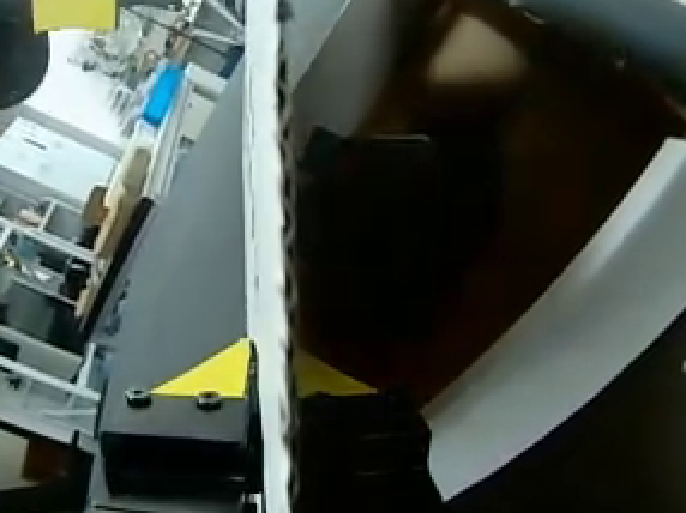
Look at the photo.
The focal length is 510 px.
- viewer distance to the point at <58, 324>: 2991 millimeters
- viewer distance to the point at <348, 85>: 257 millimeters
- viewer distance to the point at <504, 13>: 180 millimeters
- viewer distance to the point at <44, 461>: 2972 millimeters
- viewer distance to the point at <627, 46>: 127 millimeters
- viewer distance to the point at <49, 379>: 2631 millimeters
